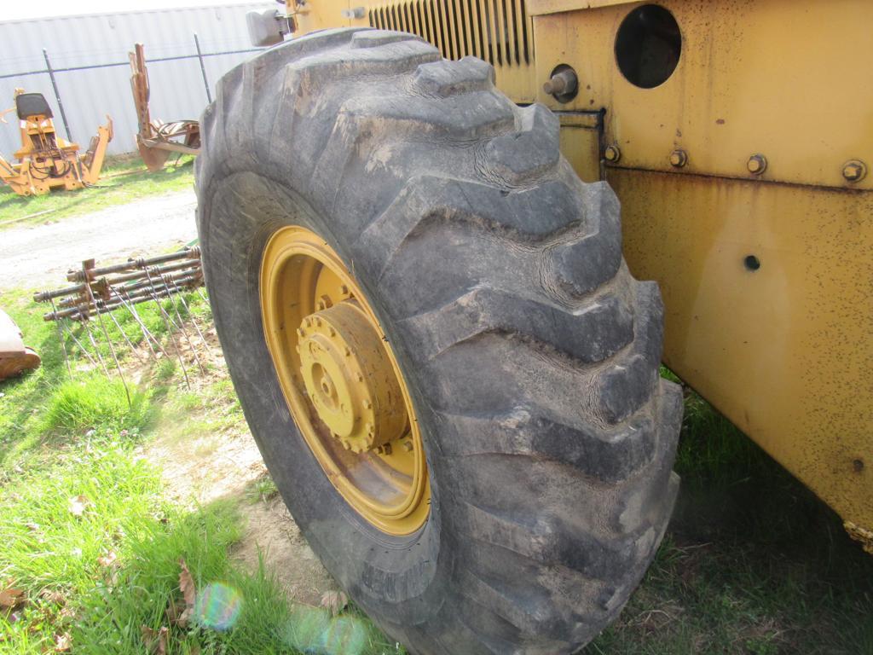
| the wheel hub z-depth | 2.08 m |
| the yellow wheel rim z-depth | 2.08 m |
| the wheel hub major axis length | 0.30 m |
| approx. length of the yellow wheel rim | 0.67 m |
